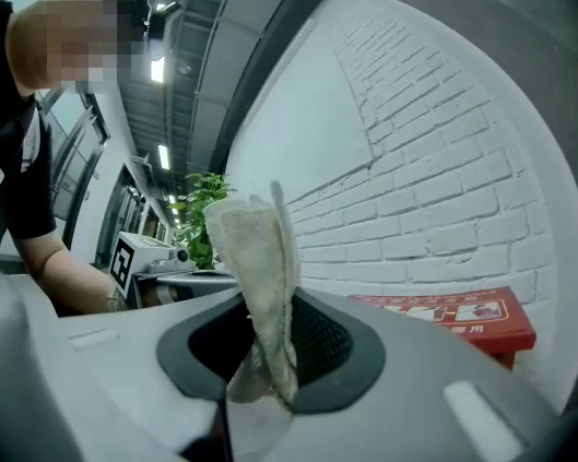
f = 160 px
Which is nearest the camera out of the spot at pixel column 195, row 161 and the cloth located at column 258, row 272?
The cloth located at column 258, row 272
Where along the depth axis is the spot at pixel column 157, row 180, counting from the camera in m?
Roughly 4.32 metres
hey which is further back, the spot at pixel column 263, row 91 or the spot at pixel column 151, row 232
The spot at pixel column 151, row 232
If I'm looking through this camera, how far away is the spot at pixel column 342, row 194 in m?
Roughly 0.59 metres
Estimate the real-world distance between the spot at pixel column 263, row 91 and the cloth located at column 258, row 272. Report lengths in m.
Roughly 2.27 metres
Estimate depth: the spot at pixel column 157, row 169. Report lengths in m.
Roughly 3.86 metres
